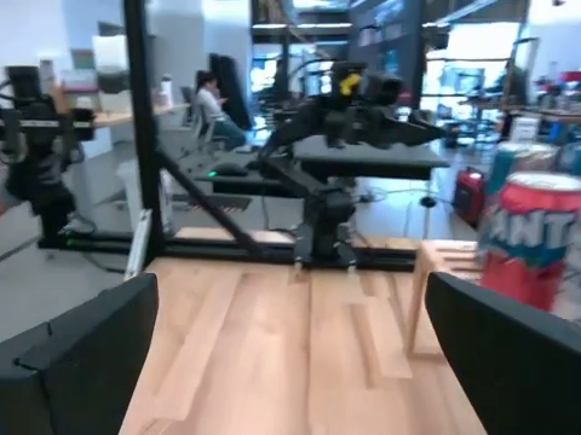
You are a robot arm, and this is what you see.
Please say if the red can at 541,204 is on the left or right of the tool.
Right
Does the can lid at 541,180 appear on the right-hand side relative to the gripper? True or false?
True
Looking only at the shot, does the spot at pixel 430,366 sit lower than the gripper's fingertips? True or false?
True
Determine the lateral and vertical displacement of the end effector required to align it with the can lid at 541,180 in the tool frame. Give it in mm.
216 millimetres right; 24 millimetres down
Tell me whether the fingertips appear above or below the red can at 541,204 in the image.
Below
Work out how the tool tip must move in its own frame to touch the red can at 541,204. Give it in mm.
205 millimetres right; 38 millimetres down; 187 millimetres forward
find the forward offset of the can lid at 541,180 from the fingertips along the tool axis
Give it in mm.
Approximately 208 millimetres
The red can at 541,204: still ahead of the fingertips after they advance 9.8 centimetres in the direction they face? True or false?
True
